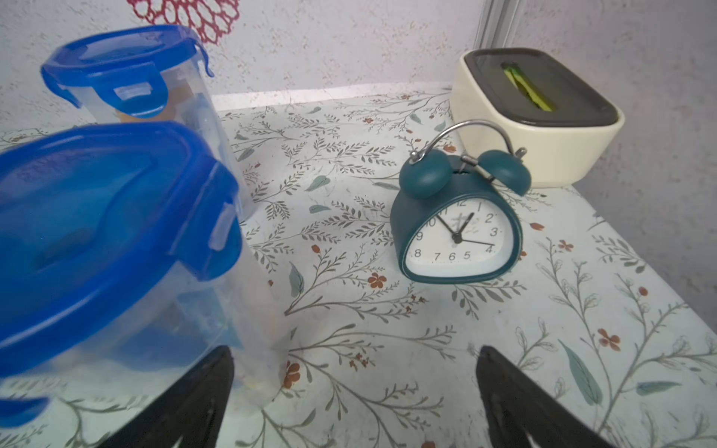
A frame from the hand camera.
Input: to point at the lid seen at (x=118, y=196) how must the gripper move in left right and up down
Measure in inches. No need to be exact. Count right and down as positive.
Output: (-3, -2)
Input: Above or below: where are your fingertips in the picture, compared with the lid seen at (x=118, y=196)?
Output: below
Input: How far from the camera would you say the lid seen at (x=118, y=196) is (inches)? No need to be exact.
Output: 4
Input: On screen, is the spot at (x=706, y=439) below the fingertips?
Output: yes
